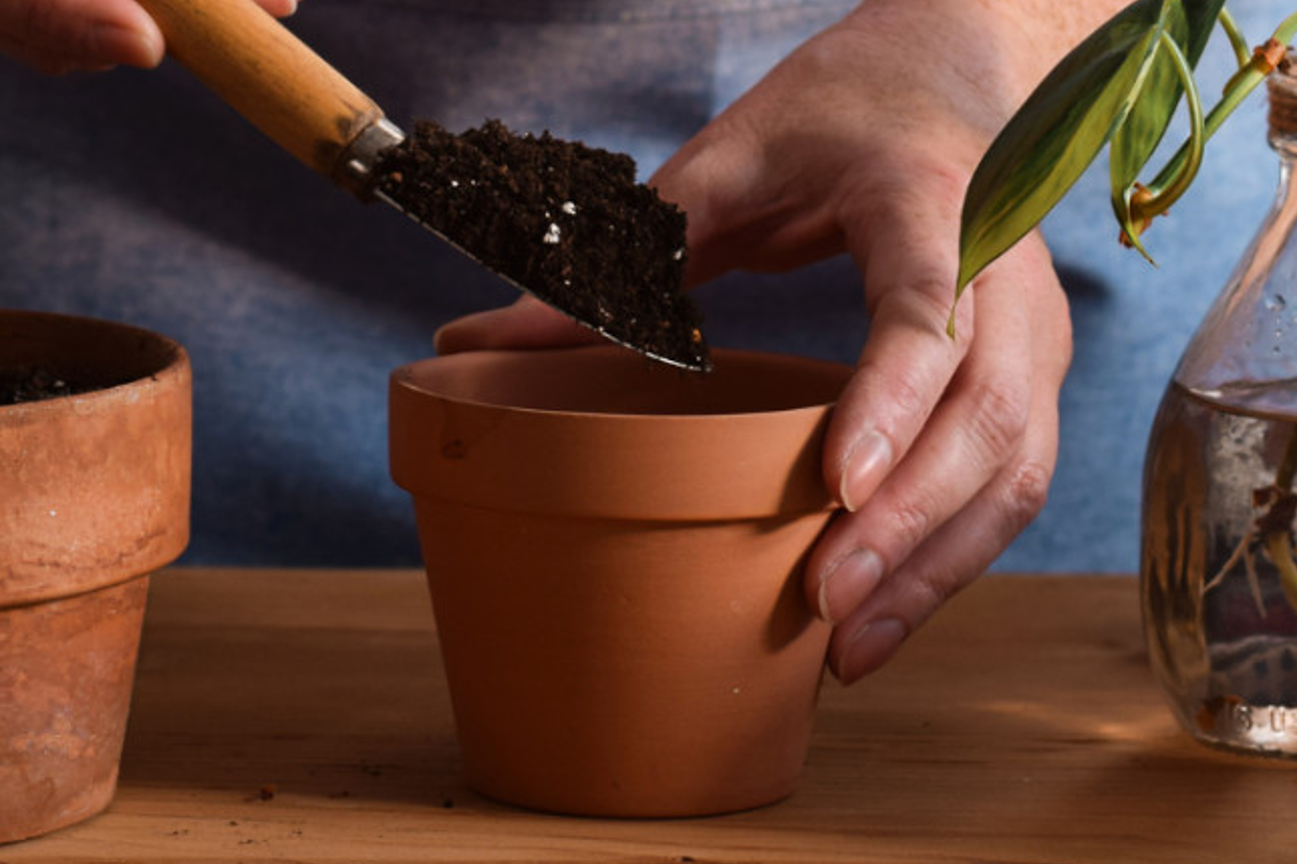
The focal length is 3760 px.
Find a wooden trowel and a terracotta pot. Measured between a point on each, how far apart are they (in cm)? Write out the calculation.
Wooden trowel: pixel (343, 109), depth ≈ 82.3 cm
Terracotta pot: pixel (621, 568), depth ≈ 78.8 cm
Offset across the image ≈ 11.3 cm
Depth offset = 82.3 − 78.8 = 3.5 cm
Total distance = √(offset across the image² + depth offset²) = √(11.3² + 3.5²) = 11.8 cm
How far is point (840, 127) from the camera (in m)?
0.87
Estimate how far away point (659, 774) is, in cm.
79.8
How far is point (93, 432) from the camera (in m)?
0.77
